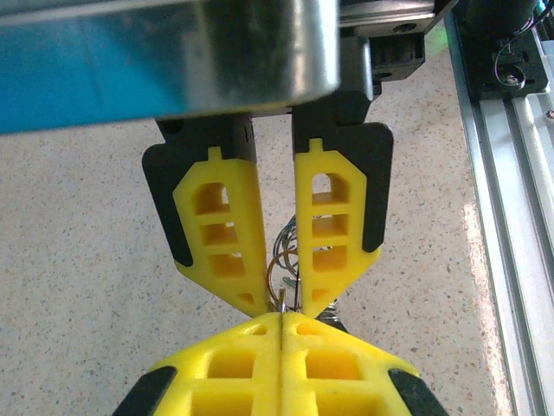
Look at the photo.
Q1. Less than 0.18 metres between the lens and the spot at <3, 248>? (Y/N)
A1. N

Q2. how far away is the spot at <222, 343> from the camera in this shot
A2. 7 centimetres

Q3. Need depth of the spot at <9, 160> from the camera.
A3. 48 centimetres

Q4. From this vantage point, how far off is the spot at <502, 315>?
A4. 26 centimetres

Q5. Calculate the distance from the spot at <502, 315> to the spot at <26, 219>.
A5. 52 centimetres

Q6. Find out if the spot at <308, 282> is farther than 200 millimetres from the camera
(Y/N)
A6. N

